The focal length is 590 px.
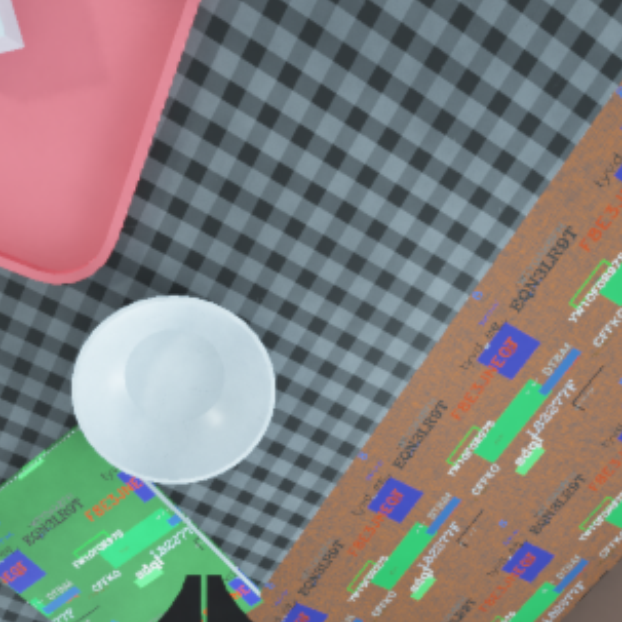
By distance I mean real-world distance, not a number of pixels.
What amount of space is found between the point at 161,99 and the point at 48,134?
2.81 inches

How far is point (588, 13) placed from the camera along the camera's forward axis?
1.341ft

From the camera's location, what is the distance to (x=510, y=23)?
400 mm

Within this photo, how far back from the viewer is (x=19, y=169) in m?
0.35

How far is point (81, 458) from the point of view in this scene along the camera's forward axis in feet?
1.30

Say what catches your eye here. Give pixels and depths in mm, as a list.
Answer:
- bowl [173,389]: 408 mm
- book [93,547]: 417 mm

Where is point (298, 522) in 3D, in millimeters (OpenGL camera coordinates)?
(-10, -172, -463)

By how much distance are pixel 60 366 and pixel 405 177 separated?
260 mm

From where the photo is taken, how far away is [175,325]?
1.295 feet

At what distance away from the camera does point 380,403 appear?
1.474 feet

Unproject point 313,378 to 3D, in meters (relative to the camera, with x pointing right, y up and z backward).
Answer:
(0.000, -0.051, -0.433)

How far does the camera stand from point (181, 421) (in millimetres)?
416

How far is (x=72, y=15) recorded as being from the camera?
342 millimetres

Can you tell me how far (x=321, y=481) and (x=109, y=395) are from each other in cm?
17.9
